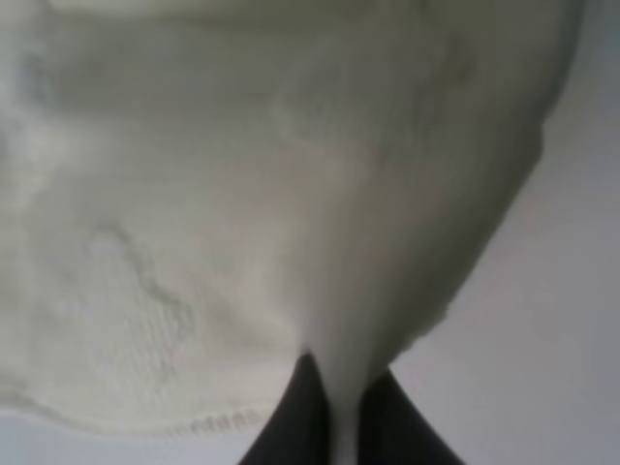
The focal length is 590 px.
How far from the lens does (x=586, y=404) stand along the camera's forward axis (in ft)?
0.47

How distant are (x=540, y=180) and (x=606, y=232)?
0.061 feet

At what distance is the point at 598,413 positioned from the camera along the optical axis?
0.475 feet

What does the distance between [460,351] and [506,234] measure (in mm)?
31

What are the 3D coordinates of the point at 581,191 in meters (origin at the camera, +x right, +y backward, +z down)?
(0.059, -0.129, -0.008)

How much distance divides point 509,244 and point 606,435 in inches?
2.21

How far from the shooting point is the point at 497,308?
0.14 meters

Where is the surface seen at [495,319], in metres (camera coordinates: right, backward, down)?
(0.044, -0.141, 0.021)

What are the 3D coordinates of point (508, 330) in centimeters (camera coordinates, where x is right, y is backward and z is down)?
(4.7, -14.1, 2.4)

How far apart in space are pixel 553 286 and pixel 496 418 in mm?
38

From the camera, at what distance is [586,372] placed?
14.2 centimetres

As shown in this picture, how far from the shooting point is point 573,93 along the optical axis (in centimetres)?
12.4

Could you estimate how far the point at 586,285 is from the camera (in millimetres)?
135

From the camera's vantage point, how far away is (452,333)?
143 millimetres

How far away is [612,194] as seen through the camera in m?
0.13

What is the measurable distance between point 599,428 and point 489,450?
2.7 cm

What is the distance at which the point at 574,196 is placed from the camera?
12.9 cm
